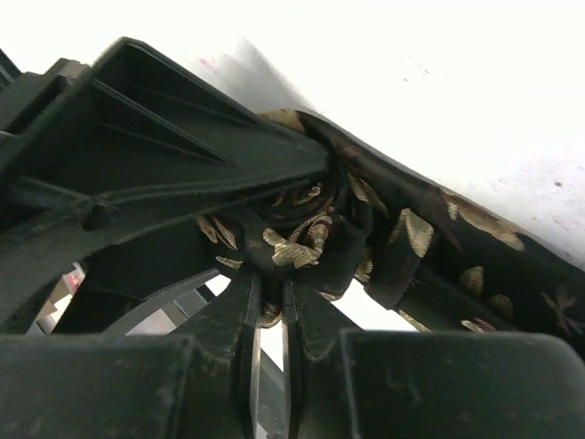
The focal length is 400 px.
Query: Please report the distance between the lens and point (392, 90). In m, please.
Result: 0.123 m
Query: So how far away from us is the spot at (299, 233) in this picture? In m, please.
Result: 0.133 m
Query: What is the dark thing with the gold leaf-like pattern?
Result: It is a piece of patterned fabric, bunched up and folded.
Query: Can you estimate how far point (480, 305) is from point (496, 207)? In m, please.
Result: 0.033 m
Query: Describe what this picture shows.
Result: A black gripper is holding a bunched-up dark cloth with a gold leaf-like pattern over a white surface that has a few small stains.
Query: Say how far point (510, 232) is from the spot at (299, 233). In m, please.
Result: 0.064 m
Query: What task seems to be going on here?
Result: A gripper seems to be grasping and handling a piece of cloth on a white surface.
